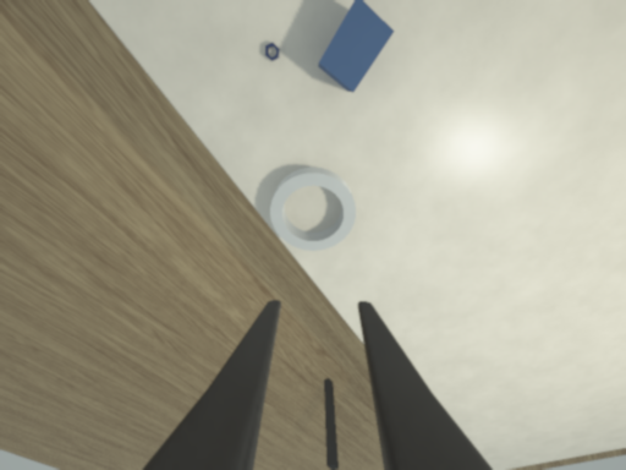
The distance from the block near (355, 45) to the nut near (267, 52) is 87 millimetres.
The distance from the spot at pixel (505, 187) to the spot at pixel (407, 50) is 205 millimetres.
The distance from the spot at pixel (320, 403) to the spot at pixel (340, 260) is 2176 millimetres.
The distance from the spot at pixel (100, 25) to the spot at pixel (492, 67) is 1186 millimetres.
The camera is separated from the block near (355, 45) by 205 millimetres.
The picture puts the nut near (267, 52) at a depth of 236 millimetres.
The distance from the camera to the spot at pixel (320, 403) is 2060 millimetres.
